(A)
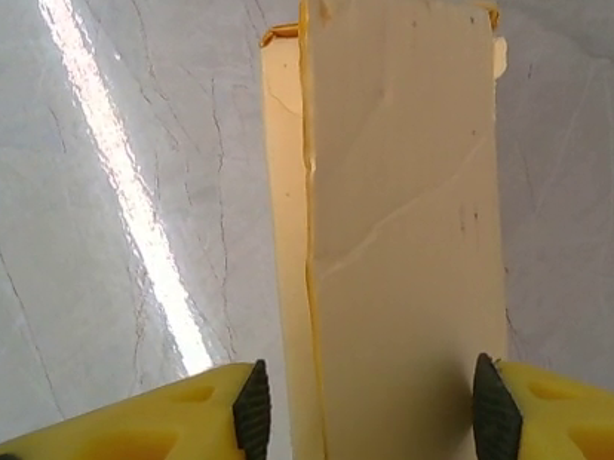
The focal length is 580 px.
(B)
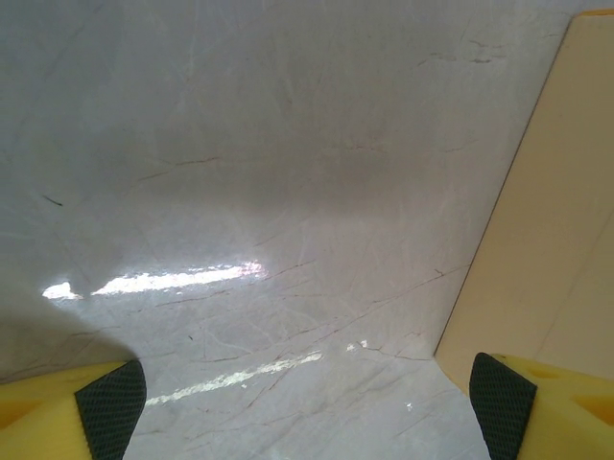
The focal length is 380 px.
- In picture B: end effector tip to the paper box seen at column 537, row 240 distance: 10.4 cm
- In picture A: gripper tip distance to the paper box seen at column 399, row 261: 2.5 cm
